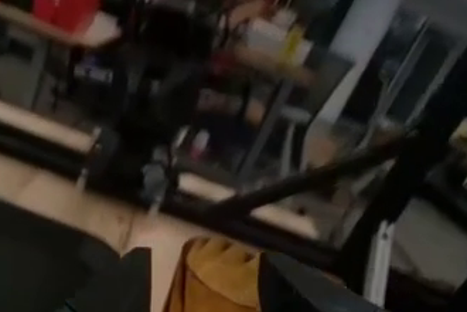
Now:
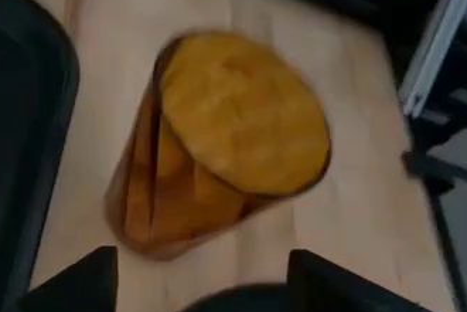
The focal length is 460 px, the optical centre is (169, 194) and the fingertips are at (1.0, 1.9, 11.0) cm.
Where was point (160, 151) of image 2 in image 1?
[188, 296]
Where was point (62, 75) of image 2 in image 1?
[117, 262]
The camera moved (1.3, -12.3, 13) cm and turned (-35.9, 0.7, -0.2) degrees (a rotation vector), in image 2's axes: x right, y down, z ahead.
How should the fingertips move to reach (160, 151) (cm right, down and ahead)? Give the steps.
Match in image 1: (188, 296)
Lens distortion: small
With the camera's turn undone = (188, 296) rotated by (35.9, -0.7, 0.2) degrees = (183, -5)
Shift in y = -5 - 151 = -156 px
Pixels from centre = -5 - 194 = -199 px
Depth = (focal length * move down - pixels from centre * move ahead) / shift = (460 * (-12.3) - (-199) * 13) / (-156) = (-5658 - (-2587)) / (-156) = -3071 / (-156) = 19.7 cm
Right of the camera = (x - centre x) * depth / focal length = (160 - 169) * 19.7 / 460 = -0.4 cm
Down from the camera = (y - centre y) * depth / focal length = (151 - 194) * 19.7 / 460 = -1.8 cm
From the fingertips = (right, down, depth) - fingertips = (-0.4, -1.8, 19.7) - (1.0, 1.9, 11.0) = (-1.4, -3.7, 8.7) cm
Would the fingertips close on that exact spot? no
